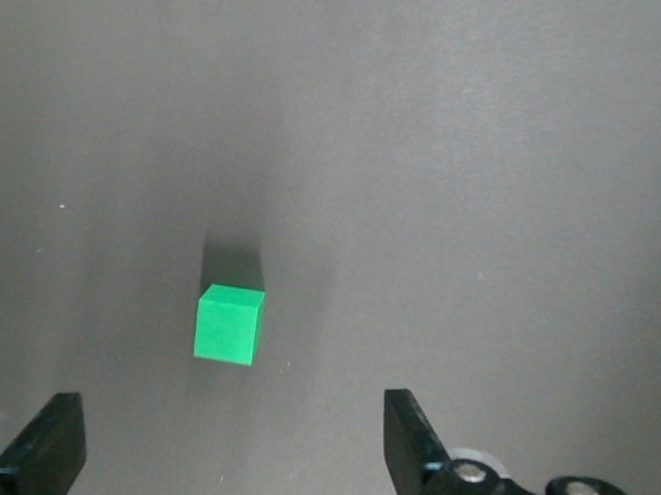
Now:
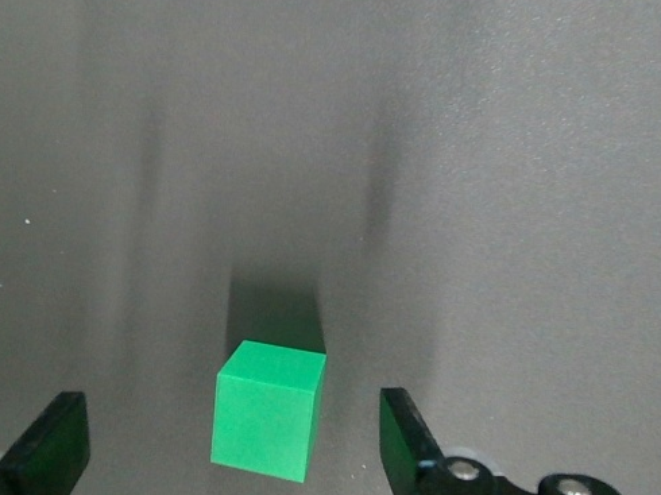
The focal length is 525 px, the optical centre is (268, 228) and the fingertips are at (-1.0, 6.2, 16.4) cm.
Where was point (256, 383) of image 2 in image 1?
[222, 305]
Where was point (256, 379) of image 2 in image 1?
[222, 302]
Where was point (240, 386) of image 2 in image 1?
[212, 307]
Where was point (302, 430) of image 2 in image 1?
[250, 333]
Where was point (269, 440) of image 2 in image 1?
[230, 340]
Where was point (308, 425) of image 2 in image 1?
[254, 330]
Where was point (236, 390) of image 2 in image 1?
[209, 310]
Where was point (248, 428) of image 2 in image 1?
[217, 333]
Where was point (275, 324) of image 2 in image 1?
[232, 271]
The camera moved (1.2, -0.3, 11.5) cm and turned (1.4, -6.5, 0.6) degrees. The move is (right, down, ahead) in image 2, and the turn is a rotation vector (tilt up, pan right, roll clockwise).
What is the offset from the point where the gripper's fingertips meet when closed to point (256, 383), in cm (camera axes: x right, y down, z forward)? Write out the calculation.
Same point in image 1: (222, 305)
Lens distortion: small
Corrected for the turn = (222, 305) rotated by (-1.4, 6.5, -0.6) degrees = (282, 318)
Disparity in y = 318 - 383 = -65 px
Pixels from centre = 318 - 228 = 90 px
Depth = (focal length × move down - pixels from centre × move ahead) / disparity = (525 × (-0.3) - 90 × 11.5) / (-65) = (-157.5 - 1035) / (-65) = -1192.5 / (-65) = 18.3 cm
Right of the camera = (x - centre x) × depth / focal length = (256 - 268) × 18.3 / 525 = -0.4 cm
Down from the camera = (y - centre y) × depth / focal length = (383 - 228) × 18.3 / 525 = 5.4 cm
Offset = (right, down, depth) - fingertips = (-0.4, 5.4, 18.3) - (-1.0, 6.2, 16.4) = (0.6, -0.8, 1.9) cm
Between the fingers? no
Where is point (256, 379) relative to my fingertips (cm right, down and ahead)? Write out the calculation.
Same point in image 1: (222, 302)
Lens distortion: small
Corrected for the turn = (222, 302) rotated by (-1.4, 6.5, -0.6) degrees = (282, 315)
Disparity in y = 315 - 379 = -64 px
Pixels from centre = 315 - 228 = 87 px
Depth = (focal length × move down - pixels from centre × move ahead) / disparity = (525 × (-0.3) - 87 × 11.5) / (-64) = (-157.5 - 1000.5) / (-64) = -1158 / (-64) = 18.1 cm
Right of the camera = (x - centre x) × depth / focal length = (256 - 268) × 18.1 / 525 = -0.4 cm
Down from the camera = (y - centre y) × depth / focal length = (379 - 228) × 18.1 / 525 = 5.2 cm
Offset = (right, down, depth) - fingertips = (-0.4, 5.2, 18.1) - (-1.0, 6.2, 16.4) = (0.6, -1.0, 1.7) cm
Between the fingers? no
